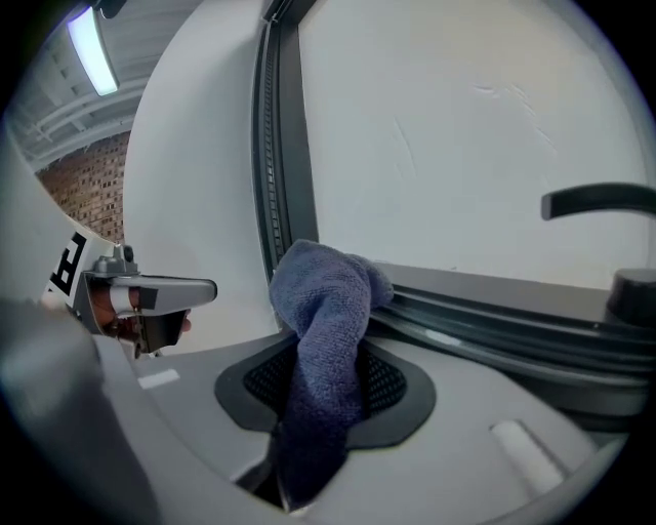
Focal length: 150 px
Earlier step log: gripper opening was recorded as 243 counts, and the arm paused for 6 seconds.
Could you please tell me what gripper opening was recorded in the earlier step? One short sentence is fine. The recorded gripper opening was 243 counts.
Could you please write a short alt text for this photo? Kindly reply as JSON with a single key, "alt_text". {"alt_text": "Fisheye wrist-camera view of a fabric item in front of a pale surface with dark edging, with a brick wall in the background."}
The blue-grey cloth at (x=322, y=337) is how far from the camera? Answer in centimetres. roughly 7.3 centimetres
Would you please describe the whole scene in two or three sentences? This is a fisheye view over a pale grey gripper, with a bunched blue-grey cloth at its dark, textured fingertips. Behind it is a large white surface with dark edging, and a dark curved piece sticks out at the right. On the left, a hand is partly visible by a grey device with a black-and-white marker, with a brick wall and a bright ceiling light further back.
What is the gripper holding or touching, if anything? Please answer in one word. Cloth
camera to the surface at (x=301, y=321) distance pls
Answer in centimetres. roughly 9.1 centimetres
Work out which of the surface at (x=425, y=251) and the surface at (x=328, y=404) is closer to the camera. the surface at (x=328, y=404)
